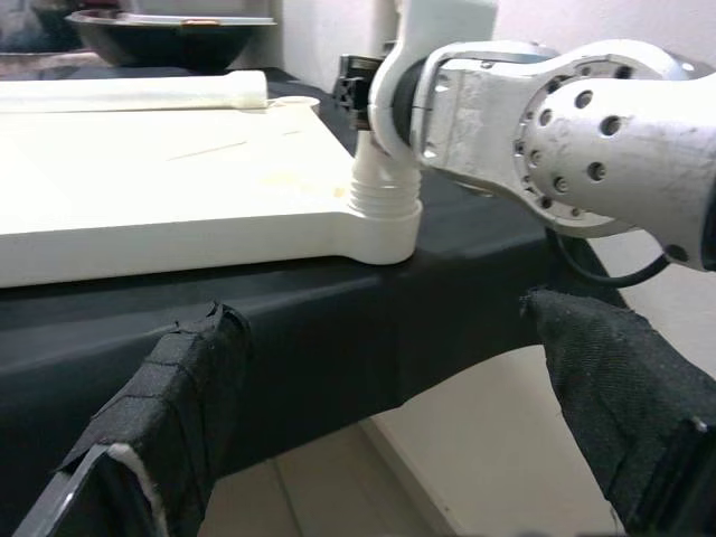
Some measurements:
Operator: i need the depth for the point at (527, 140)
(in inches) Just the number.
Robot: 6.4
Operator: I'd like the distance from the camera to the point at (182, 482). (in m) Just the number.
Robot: 0.070
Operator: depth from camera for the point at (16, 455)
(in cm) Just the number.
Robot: 19.7
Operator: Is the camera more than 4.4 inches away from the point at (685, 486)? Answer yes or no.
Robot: no
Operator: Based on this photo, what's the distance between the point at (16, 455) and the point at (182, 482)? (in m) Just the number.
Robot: 0.184
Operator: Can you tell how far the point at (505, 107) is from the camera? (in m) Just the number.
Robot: 0.168
